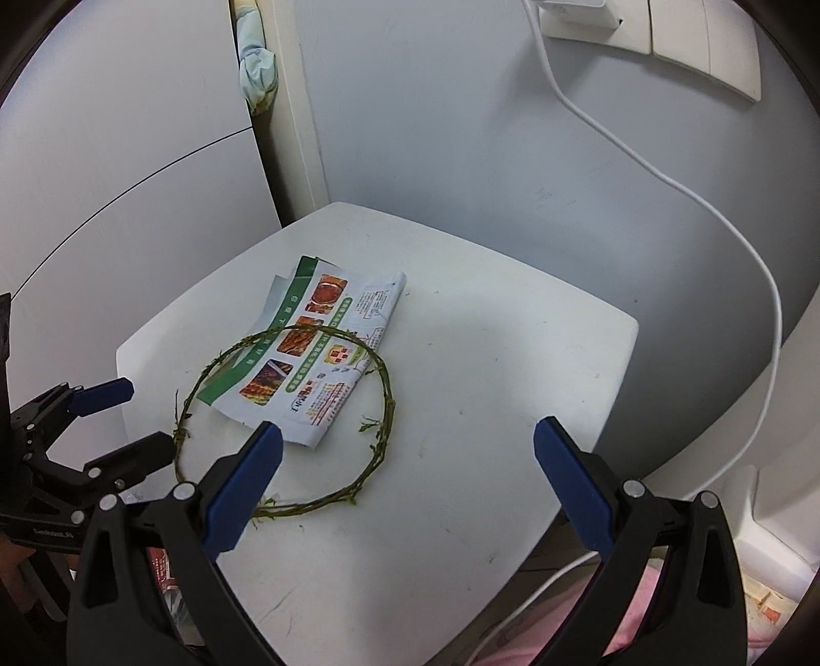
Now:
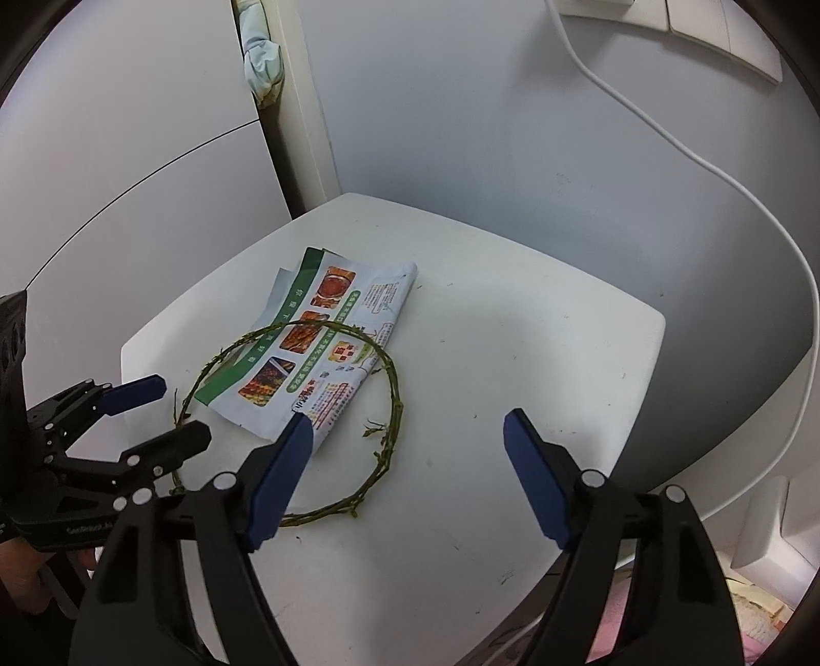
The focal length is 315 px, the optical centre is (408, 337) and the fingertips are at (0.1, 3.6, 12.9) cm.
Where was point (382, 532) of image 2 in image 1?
[378, 518]
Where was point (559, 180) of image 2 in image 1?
[540, 195]
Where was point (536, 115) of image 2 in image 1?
[520, 134]
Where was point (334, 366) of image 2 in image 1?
[330, 368]
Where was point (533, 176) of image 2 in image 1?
[516, 191]
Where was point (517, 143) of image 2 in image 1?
[502, 160]
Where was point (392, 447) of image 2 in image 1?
[386, 440]
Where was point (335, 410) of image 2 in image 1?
[333, 408]
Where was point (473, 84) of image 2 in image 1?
[462, 102]
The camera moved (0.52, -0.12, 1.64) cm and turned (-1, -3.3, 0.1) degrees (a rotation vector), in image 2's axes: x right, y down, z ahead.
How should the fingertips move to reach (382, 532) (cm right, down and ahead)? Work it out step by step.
Match in image 1: (378, 518)
Lens distortion: too large to triangulate
Depth ≈ 11.7 cm
Right of the camera ≈ -1.1 cm
Down from the camera ≈ 8.4 cm
From the fingertips = (right, down, depth) − fingertips = (-1.1, 8.4, 11.7) − (0.1, 3.6, 12.9) = (-1.2, 4.8, -1.2) cm
Would closing now pinch that exact spot? no
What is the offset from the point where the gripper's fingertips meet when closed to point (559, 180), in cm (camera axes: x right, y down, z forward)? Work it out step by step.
Match in image 1: (540, 195)
Lens distortion: too large to triangulate
Depth ≈ 21.3 cm
Right of the camera ≈ 12.4 cm
Down from the camera ≈ -12.9 cm
From the fingertips = (right, down, depth) − fingertips = (12.4, -12.9, 21.3) − (0.1, 3.6, 12.9) = (12.3, -16.5, 8.4) cm
Would closing now pinch that exact spot? no
